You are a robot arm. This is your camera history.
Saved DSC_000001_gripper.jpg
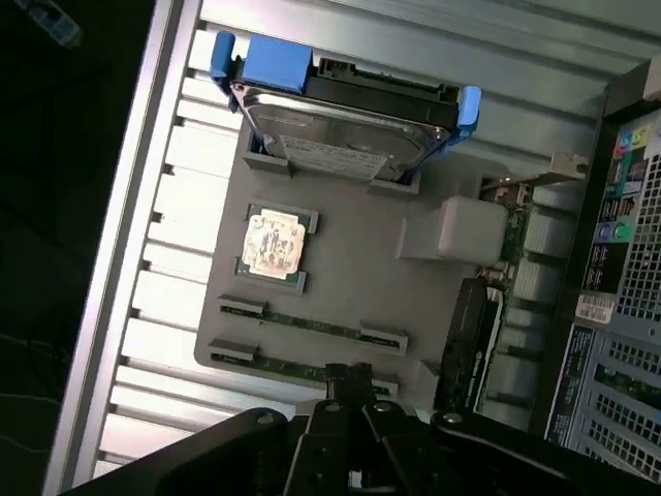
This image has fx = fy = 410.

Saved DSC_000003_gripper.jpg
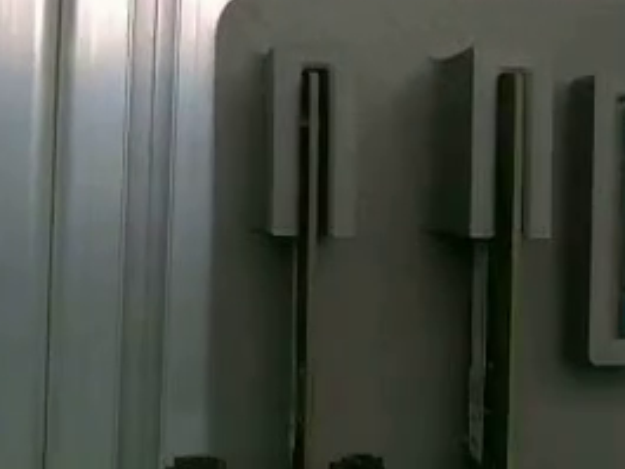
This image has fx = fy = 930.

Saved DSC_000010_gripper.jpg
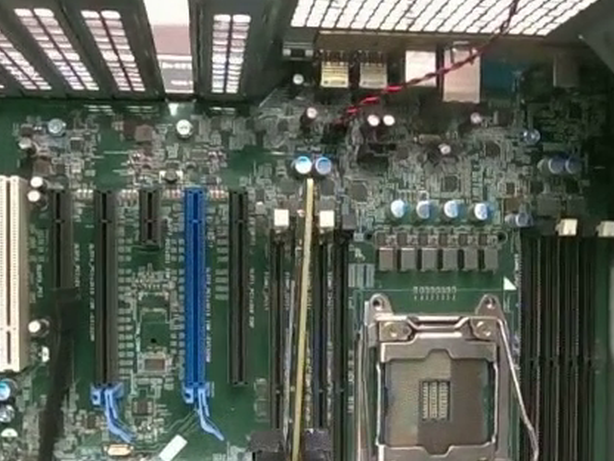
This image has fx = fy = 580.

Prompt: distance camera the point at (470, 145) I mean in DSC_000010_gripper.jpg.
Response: 11.7 inches

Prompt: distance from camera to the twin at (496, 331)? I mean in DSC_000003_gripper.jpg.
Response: 7.0 inches

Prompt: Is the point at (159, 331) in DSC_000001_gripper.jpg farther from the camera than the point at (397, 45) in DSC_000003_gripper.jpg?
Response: yes

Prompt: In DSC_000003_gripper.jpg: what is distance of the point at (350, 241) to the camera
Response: 7.5 inches

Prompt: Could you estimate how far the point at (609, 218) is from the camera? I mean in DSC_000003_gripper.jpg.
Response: 7.3 inches

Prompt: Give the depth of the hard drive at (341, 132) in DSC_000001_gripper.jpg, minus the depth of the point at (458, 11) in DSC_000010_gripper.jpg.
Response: -1.5 inches

